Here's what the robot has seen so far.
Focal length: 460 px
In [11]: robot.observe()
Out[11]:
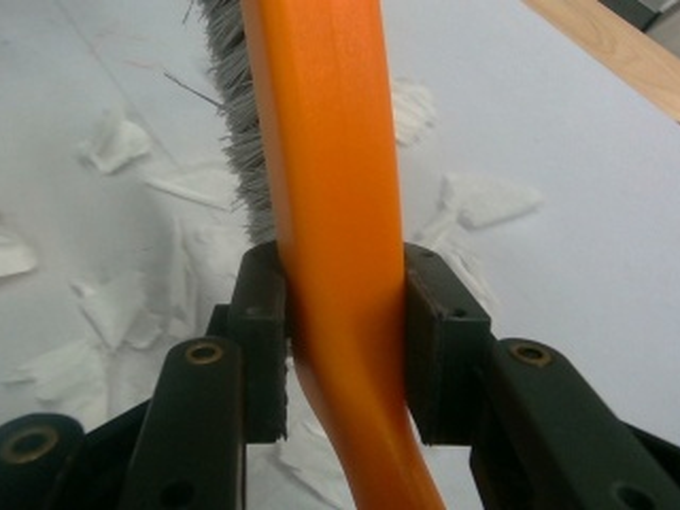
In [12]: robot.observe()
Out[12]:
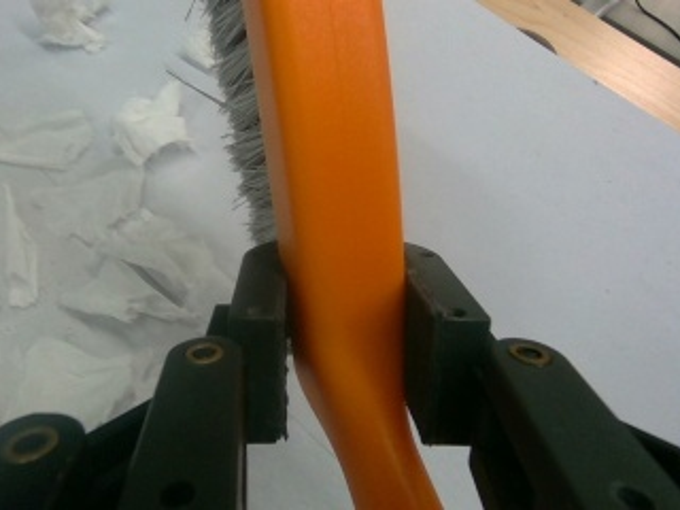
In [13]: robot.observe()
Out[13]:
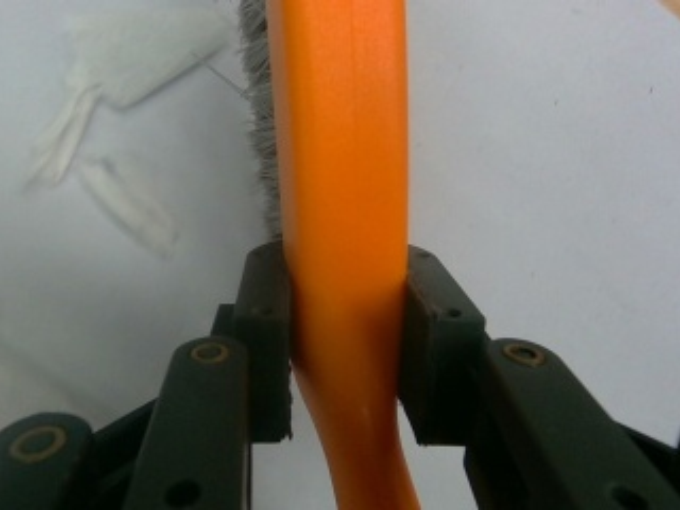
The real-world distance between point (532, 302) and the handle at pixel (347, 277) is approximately 13 cm.
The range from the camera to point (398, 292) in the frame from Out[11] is 9 cm.
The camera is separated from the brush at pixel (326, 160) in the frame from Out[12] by 8 cm.
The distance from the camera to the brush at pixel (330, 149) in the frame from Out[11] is 8 cm.
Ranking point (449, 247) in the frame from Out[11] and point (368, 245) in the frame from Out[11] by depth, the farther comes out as point (449, 247) in the frame from Out[11].
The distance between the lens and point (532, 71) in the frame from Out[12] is 32 cm.
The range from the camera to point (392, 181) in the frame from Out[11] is 8 cm.
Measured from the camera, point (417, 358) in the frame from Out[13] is 8 cm away.
